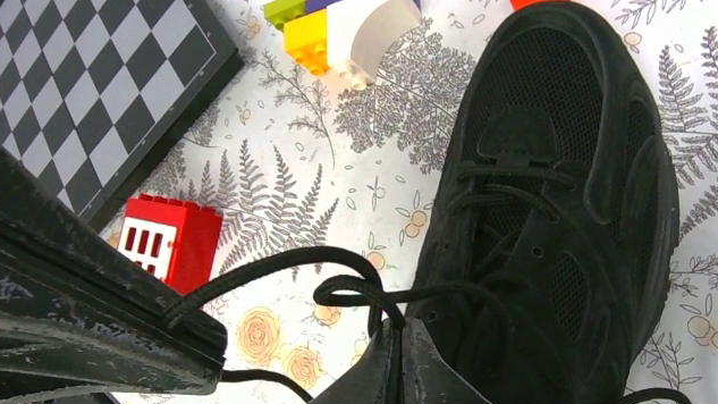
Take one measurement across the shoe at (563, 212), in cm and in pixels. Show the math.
True span ≈ 10.5 cm
Edge pixels: (440, 181), (676, 242)
Apparent span = √((676 - 440)² + (242 - 181)²) = 244 px
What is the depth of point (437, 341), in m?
0.160
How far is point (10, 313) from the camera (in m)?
0.088
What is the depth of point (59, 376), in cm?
11.7
